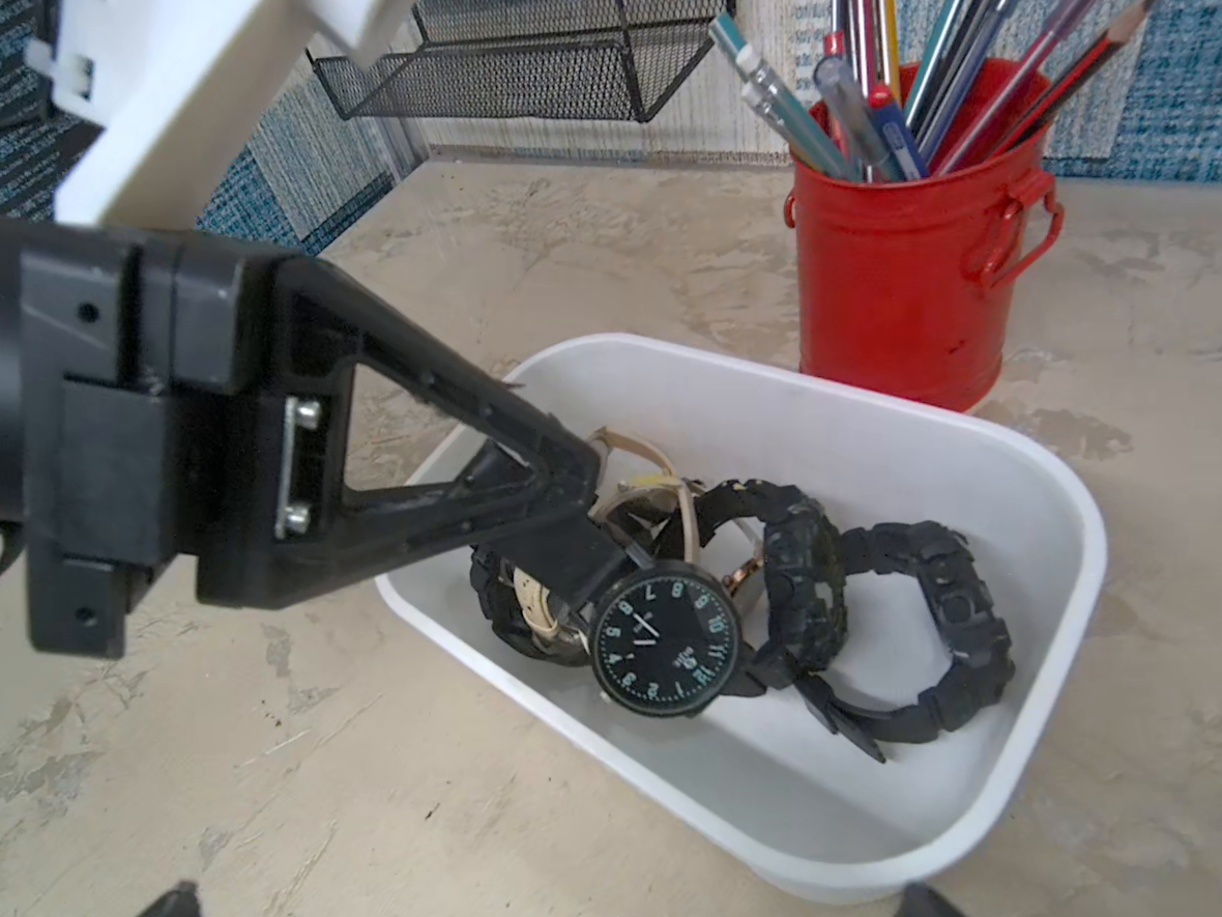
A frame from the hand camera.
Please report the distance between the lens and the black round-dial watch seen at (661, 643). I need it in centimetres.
20.2 centimetres
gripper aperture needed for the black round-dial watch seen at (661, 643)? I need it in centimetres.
4.4 centimetres
